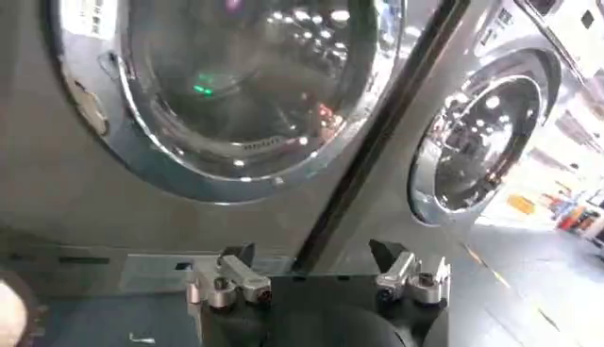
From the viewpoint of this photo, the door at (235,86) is 21.5 in away.
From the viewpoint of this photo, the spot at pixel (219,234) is 27.2 in away.
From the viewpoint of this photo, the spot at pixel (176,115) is 20.3 in away.
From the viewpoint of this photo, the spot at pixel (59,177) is 18.7 in away.
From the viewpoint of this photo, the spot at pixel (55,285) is 22.4 in away.
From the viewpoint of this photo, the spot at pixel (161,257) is 25.4 in away.
